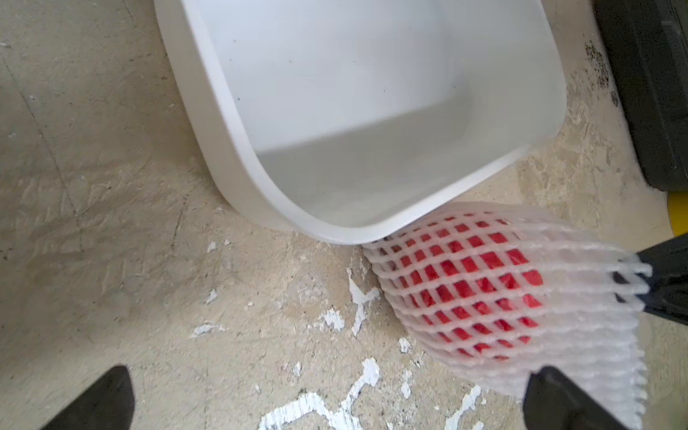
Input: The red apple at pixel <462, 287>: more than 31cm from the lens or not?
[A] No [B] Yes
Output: A
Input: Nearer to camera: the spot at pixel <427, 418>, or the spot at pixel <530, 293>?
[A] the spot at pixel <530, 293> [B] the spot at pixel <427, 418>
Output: A
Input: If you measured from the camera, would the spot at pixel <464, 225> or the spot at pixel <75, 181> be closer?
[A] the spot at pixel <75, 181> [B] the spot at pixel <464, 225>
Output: A
